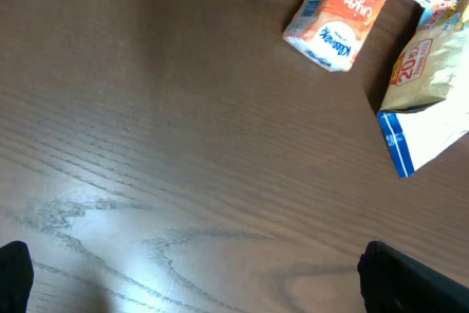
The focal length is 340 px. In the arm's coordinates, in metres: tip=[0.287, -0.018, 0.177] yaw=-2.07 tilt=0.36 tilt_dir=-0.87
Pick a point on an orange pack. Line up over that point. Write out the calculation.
Orange pack: at (332, 23)
Going straight down, the gripper lands at: (158, 155)
Error right in the picture ≈ 0.123 m
Error up in the picture ≈ 0.101 m
Picture right, in the arm's axes = (cos(yaw), sin(yaw)) = (cos(-2.07), sin(-2.07)) = (-0.479, -0.878)
Picture up, in the arm's axes = (-sin(yaw), cos(yaw)) = (0.878, -0.479)
Move = error right * picture right + error up * picture up = 0.123 * (-0.479, -0.878) + 0.101 * (0.878, -0.479) = (0.030, -0.156) m
Target = tip + move = (0.287, -0.018) + (0.030, -0.156) = (0.317, -0.174) m
Length of the move = sqrt(0.030^2 + (-0.156)^2) = 0.159 m
Lined up to begin with (within 0.02 m)? 0.159 >= 0.02, so no
